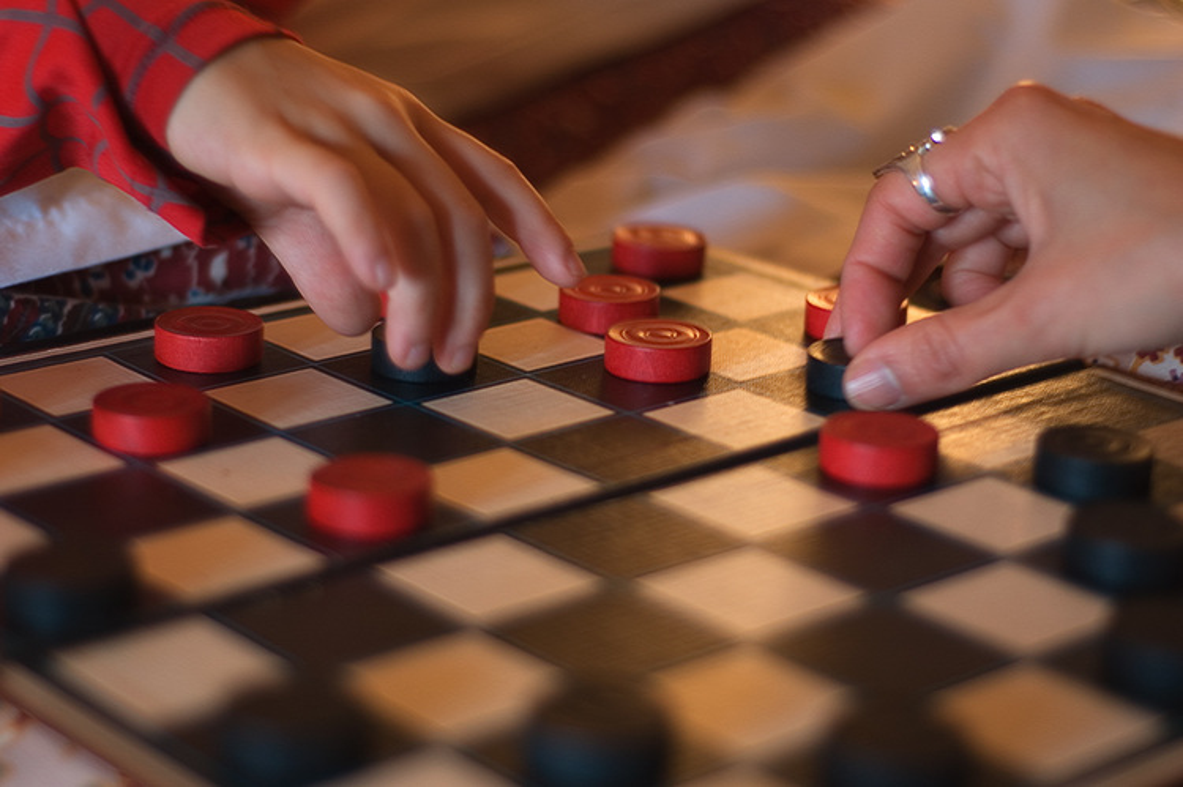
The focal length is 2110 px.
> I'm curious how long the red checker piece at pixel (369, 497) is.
0.030 m
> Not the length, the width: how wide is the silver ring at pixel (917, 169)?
0.019 m
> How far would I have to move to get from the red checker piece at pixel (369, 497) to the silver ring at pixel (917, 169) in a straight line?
0.211 m
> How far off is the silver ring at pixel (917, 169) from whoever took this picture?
0.618 m
